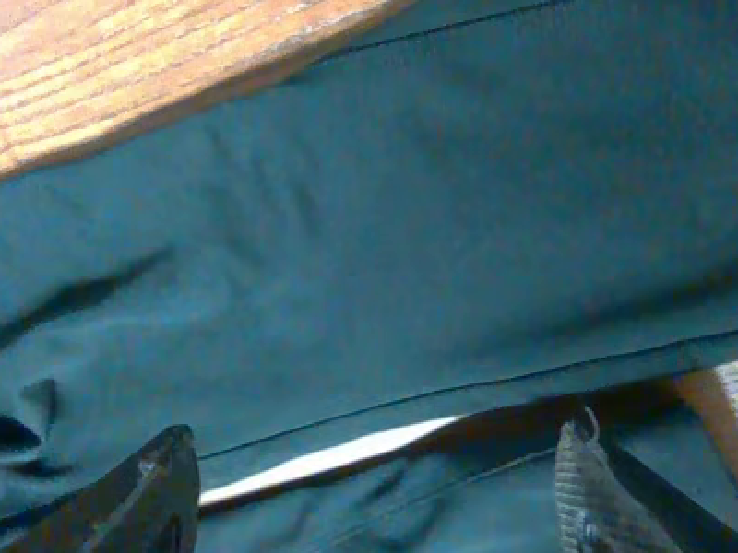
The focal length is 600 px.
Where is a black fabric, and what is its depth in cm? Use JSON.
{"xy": [582, 192], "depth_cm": 18.2}
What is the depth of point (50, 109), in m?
0.23
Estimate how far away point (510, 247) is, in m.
0.19
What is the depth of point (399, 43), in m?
0.18
